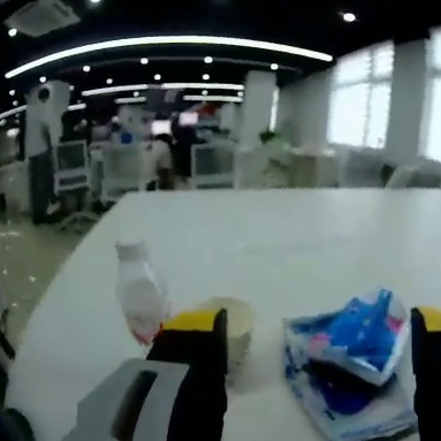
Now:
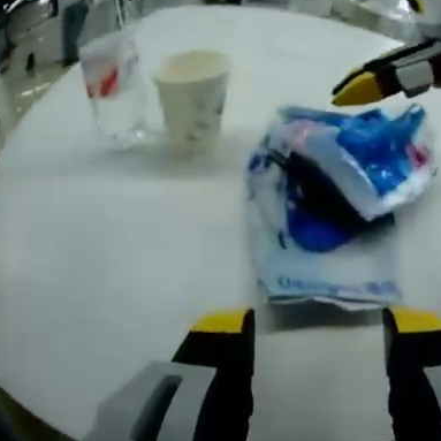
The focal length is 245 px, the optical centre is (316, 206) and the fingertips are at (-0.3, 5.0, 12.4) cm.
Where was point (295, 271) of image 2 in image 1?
[348, 428]
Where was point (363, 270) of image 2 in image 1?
[388, 411]
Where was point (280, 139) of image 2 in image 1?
[298, 349]
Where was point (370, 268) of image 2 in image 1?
[392, 408]
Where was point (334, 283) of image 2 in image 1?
[375, 426]
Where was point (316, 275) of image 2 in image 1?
[362, 425]
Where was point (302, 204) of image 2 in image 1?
[334, 391]
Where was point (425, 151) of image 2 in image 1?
[399, 317]
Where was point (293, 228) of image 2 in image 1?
[333, 406]
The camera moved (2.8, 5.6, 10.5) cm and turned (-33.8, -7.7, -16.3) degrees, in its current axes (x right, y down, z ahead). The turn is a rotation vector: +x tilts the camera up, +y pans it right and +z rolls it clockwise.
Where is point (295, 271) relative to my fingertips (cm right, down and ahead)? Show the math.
In image 1: (348, 428)
Lens distortion: too large to triangulate
Depth by eye ≈ 15.7 cm
Right of the camera = (x - centre x) × depth / focal length = (295 - 316) × 15.7 / 245 = -1.3 cm
Down from the camera = (y - centre y) × depth / focal length = (271 - 206) × 15.7 / 245 = 4.2 cm
Offset = (right, down, depth) - fingertips = (-1.3, 4.2, 15.7) - (-0.3, 5.0, 12.4) = (-1.0, -0.8, 3.3) cm
Between the fingers? no
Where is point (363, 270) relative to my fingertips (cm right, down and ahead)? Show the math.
In image 1: (388, 411)
Lens distortion: too large to triangulate
Depth by eye ≈ 17.5 cm
Right of the camera ≈ 3.5 cm
Down from the camera ≈ 4.7 cm
Offset = (right, down, depth) - fingertips = (3.5, 4.7, 17.5) - (-0.3, 5.0, 12.4) = (3.8, -0.3, 5.1) cm
Between the fingers? no
